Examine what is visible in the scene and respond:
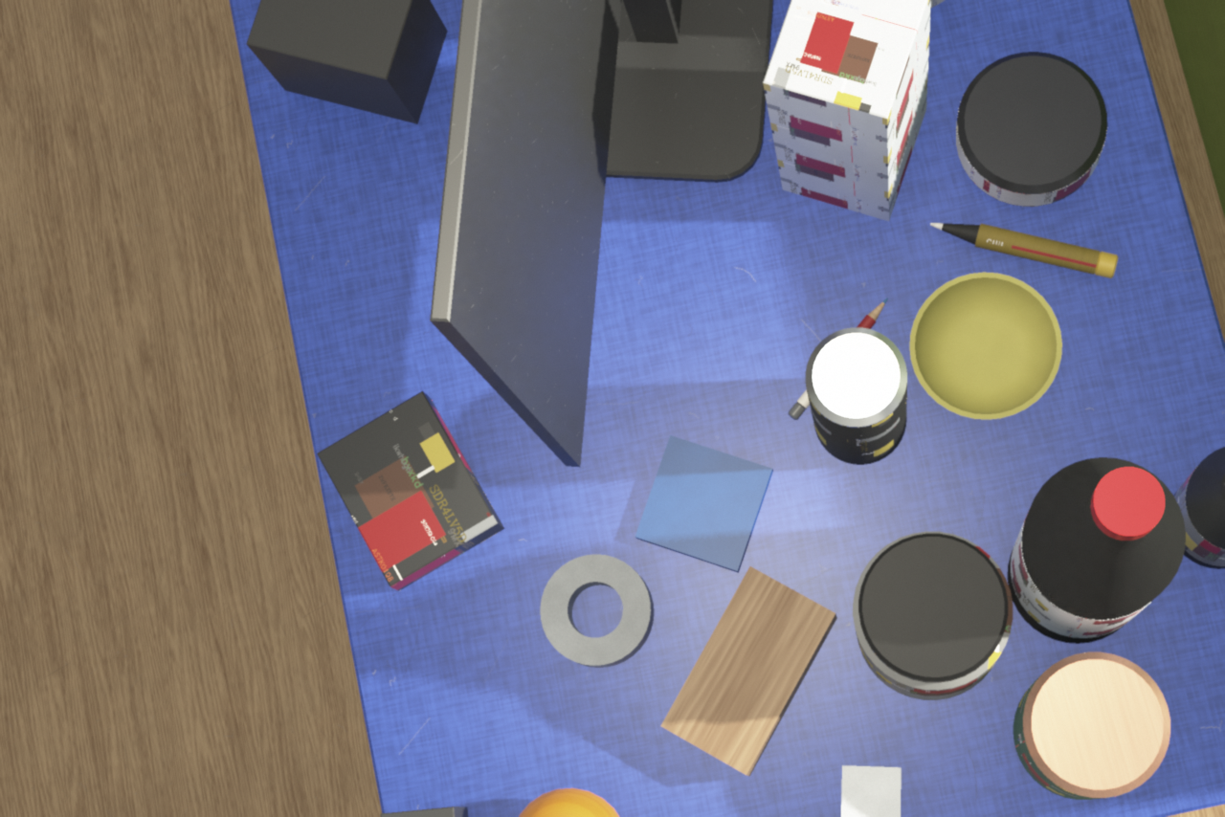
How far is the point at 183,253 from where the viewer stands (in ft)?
7.695

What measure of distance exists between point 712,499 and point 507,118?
1.248 feet

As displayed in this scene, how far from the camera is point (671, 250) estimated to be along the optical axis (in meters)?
1.319

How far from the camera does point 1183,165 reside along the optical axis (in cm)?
222.8

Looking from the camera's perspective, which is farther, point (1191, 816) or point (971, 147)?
point (1191, 816)

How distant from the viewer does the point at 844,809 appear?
120.9cm

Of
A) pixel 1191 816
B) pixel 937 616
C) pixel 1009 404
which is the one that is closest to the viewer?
pixel 937 616

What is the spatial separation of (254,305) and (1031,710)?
1.351 meters

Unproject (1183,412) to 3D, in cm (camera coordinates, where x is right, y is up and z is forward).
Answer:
(32.4, -0.2, 126.4)

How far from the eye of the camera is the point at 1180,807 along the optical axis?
122.5 centimetres

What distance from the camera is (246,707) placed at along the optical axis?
2.248 meters

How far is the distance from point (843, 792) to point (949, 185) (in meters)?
0.360

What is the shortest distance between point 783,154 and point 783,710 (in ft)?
1.018

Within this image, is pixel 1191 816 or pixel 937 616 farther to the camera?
pixel 1191 816

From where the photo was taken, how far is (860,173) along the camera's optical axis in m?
1.227

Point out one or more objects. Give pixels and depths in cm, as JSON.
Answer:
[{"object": "box", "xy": [410, 491], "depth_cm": 128.6}]

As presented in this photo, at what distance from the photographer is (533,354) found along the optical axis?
41.70 inches

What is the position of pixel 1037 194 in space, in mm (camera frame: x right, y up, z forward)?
(242, 122, 1268)
